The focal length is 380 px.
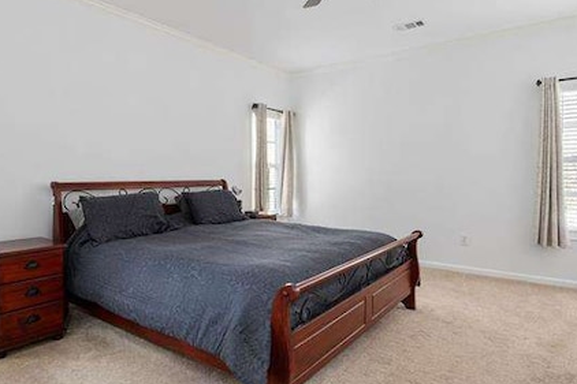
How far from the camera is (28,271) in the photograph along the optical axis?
2501mm

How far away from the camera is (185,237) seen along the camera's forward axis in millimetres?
3258

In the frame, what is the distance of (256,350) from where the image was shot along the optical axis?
1.95 metres

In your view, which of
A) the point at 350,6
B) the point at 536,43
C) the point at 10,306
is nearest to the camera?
the point at 10,306

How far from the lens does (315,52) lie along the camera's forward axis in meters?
5.36

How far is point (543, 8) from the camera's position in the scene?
4259mm

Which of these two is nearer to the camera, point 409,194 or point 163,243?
point 163,243

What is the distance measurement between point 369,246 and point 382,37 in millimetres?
2949

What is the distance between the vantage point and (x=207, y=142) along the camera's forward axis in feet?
16.0

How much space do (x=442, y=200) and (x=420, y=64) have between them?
1828 mm

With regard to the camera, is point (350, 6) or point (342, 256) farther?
point (350, 6)

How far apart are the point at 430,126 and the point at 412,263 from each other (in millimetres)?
2363

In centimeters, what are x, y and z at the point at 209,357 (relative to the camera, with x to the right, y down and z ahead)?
(-46, 95, 219)

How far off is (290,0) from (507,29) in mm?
2745

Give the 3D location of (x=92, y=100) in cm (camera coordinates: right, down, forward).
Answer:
(-192, -89, 348)

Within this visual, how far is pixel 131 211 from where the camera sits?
3293mm

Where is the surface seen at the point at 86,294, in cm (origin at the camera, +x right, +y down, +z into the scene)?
(-155, 79, 277)

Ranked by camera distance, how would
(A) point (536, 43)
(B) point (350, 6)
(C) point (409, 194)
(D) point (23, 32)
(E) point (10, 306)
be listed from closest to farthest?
(E) point (10, 306), (D) point (23, 32), (B) point (350, 6), (A) point (536, 43), (C) point (409, 194)

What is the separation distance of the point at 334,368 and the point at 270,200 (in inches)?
143

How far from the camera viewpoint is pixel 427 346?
3.01 m

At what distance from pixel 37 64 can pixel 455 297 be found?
456 centimetres

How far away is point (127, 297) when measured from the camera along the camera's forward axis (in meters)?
2.51

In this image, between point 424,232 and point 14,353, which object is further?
point 424,232
